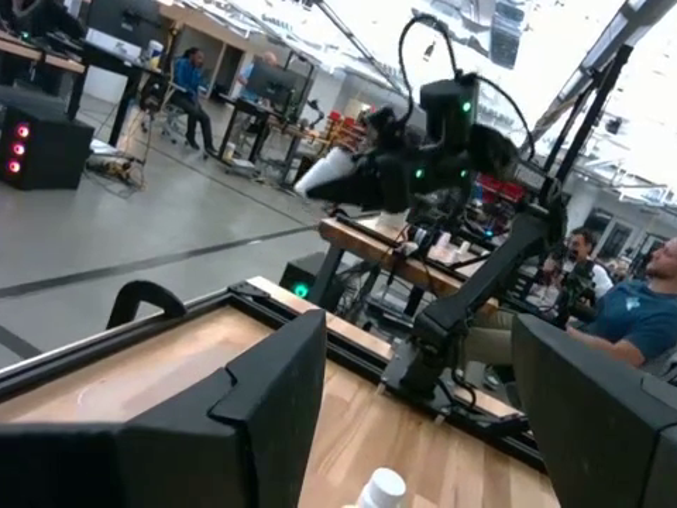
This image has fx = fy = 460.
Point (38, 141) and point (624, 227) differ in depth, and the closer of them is point (38, 141).
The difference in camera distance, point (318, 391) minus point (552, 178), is -0.6 meters.
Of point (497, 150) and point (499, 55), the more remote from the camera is point (499, 55).
